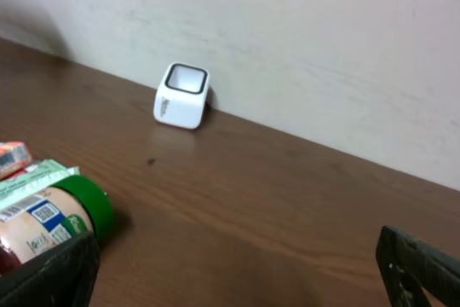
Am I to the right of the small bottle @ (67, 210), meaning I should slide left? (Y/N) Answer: Y
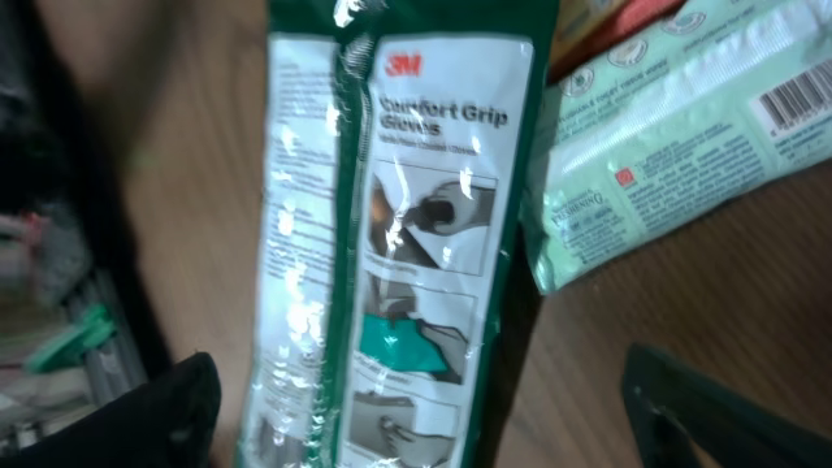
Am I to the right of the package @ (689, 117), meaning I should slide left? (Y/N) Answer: N
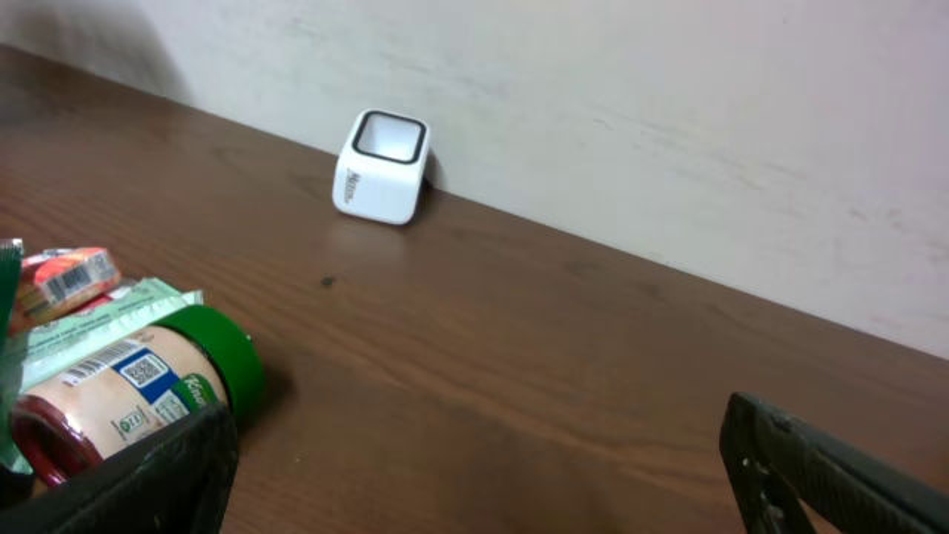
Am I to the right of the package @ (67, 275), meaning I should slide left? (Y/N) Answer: Y
